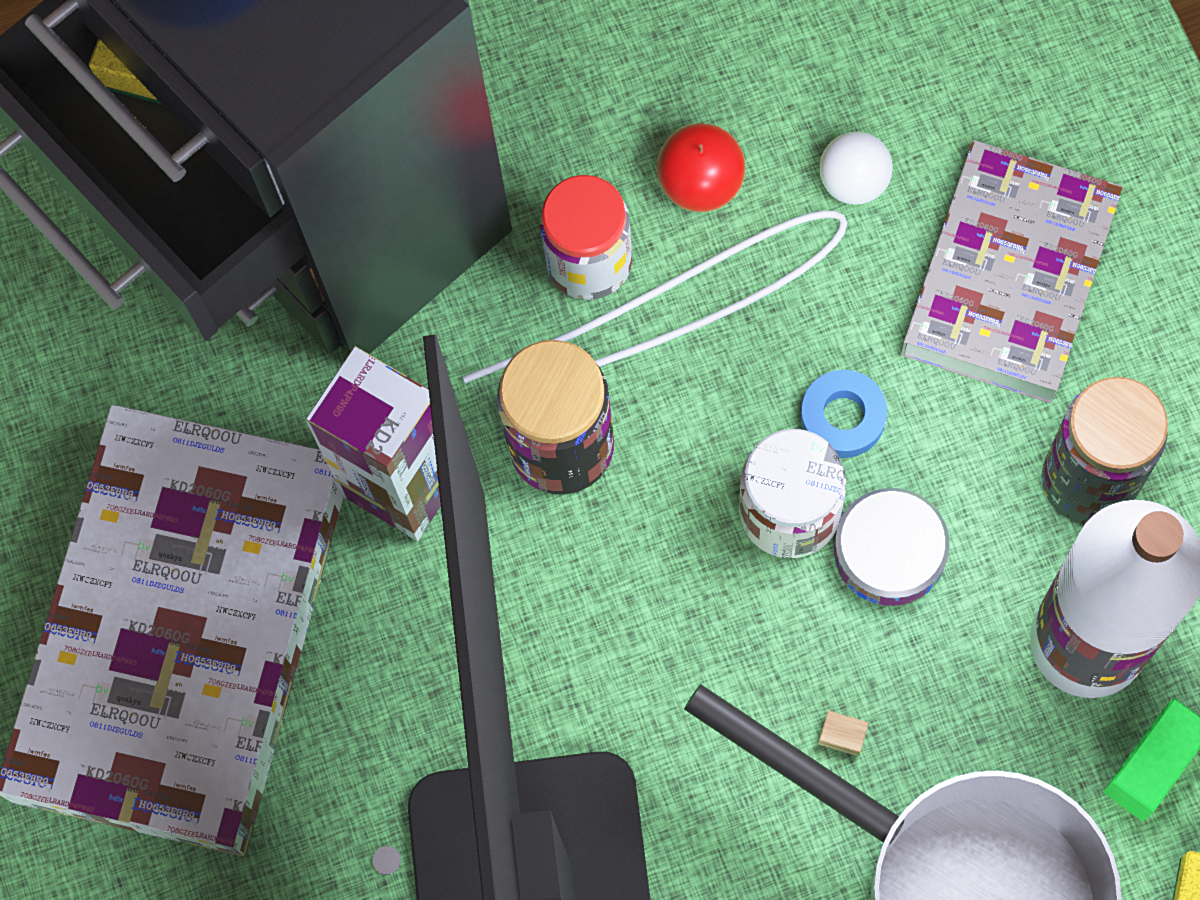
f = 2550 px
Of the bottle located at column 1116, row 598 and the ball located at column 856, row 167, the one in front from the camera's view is the bottle.
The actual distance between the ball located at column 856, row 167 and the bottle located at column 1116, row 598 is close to 0.46 m.
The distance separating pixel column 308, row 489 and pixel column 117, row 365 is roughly 0.21 m.
